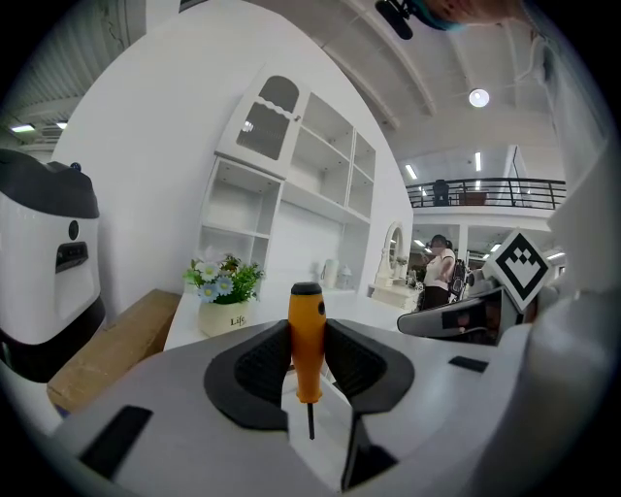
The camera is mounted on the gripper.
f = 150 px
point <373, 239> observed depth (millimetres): 1481
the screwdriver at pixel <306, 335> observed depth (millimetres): 97
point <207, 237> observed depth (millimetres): 621
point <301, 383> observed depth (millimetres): 101
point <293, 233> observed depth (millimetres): 920
